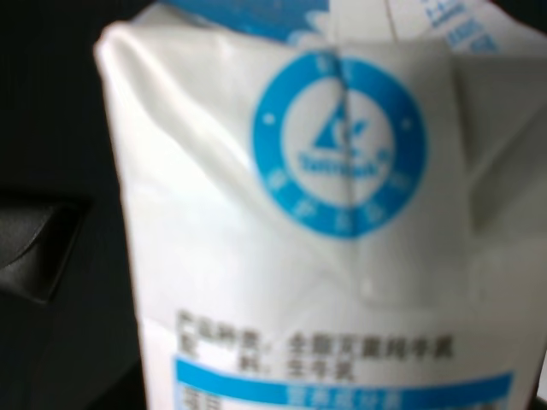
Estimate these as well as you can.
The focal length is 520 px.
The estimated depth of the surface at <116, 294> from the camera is 37.7 cm.
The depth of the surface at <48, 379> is 36.2 cm.
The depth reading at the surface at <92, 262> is 38.3 cm.
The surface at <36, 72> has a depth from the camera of 42.1 cm.
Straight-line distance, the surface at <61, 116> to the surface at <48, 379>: 19.6 cm.
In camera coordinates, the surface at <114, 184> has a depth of 39.6 cm.
